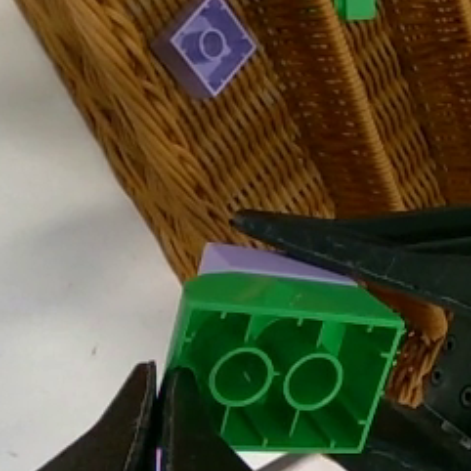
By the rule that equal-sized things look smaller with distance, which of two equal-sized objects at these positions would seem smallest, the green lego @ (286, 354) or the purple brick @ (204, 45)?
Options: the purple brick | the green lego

the purple brick

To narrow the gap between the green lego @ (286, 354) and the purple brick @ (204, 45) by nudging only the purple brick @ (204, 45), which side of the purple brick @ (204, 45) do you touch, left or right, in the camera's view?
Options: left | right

left

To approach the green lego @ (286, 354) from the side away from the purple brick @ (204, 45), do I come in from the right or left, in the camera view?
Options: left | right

right

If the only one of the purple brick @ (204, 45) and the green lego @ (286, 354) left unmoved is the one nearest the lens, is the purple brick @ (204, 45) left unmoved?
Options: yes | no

no

